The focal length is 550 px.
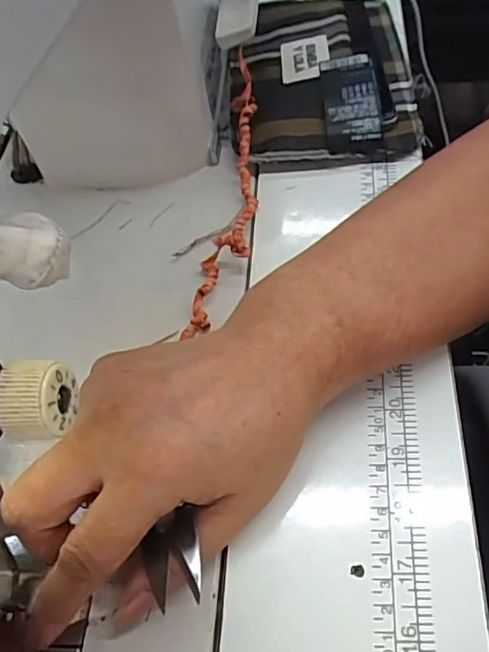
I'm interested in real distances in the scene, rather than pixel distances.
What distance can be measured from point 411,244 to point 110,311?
0.562ft

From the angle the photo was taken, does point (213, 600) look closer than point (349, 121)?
Yes

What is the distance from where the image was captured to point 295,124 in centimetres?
37.2

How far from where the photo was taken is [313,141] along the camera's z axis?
360mm

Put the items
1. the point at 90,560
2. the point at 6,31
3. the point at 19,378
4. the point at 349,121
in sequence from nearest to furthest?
1. the point at 19,378
2. the point at 90,560
3. the point at 6,31
4. the point at 349,121

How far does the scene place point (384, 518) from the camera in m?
0.226

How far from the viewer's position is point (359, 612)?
206mm

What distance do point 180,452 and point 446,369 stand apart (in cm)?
14.2

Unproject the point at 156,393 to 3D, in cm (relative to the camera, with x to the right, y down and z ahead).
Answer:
(-3.2, 2.6, 21.1)

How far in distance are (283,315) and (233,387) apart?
0.040m

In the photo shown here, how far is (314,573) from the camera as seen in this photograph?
0.217 m

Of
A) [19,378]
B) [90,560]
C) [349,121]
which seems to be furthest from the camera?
[349,121]

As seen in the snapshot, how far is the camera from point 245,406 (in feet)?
0.698

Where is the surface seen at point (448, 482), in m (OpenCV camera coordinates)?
(0.091, 0.070, 0.230)

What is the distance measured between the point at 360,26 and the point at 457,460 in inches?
14.49

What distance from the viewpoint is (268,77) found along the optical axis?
416 mm

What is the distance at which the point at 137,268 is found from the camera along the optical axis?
0.343m

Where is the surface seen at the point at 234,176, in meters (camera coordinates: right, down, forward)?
(-0.004, -0.094, 0.369)

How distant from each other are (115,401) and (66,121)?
0.214 meters

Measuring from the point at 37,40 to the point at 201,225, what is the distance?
0.406ft

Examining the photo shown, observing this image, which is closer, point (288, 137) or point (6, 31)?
point (6, 31)

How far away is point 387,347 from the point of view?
0.238 m

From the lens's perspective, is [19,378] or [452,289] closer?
[19,378]
